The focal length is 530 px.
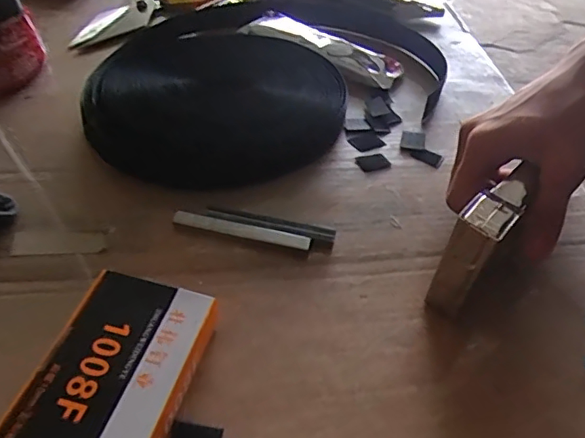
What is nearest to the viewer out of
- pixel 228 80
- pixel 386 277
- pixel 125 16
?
pixel 386 277

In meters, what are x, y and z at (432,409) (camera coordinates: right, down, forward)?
(0.074, 0.100, 0.274)

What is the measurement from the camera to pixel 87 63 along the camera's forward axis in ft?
1.628

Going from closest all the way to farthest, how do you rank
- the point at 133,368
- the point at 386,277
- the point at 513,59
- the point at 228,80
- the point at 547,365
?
the point at 133,368, the point at 547,365, the point at 386,277, the point at 228,80, the point at 513,59

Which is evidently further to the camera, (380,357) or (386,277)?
(386,277)

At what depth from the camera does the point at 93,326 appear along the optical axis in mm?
262

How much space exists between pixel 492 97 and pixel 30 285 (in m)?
0.408

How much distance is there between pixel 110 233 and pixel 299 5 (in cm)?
35.3

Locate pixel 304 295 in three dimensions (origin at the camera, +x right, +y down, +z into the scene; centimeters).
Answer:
(0.7, 4.7, 32.2)

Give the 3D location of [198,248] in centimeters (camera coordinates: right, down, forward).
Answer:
(-5.9, 1.9, 34.0)

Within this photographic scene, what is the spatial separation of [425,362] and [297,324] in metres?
0.076

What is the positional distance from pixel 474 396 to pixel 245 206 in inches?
7.37

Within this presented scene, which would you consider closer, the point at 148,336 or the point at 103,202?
the point at 148,336

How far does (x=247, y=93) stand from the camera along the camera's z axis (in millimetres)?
423

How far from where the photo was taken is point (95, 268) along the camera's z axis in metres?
0.329

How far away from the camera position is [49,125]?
42.4 cm

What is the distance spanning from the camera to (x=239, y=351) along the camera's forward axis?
0.294 metres

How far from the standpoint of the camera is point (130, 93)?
1.353 feet

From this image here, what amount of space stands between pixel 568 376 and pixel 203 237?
0.233 metres

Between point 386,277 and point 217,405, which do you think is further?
point 386,277

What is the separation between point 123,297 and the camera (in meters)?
0.274

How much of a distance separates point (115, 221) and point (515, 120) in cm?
25.7

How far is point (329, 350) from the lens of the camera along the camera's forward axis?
29.9 cm
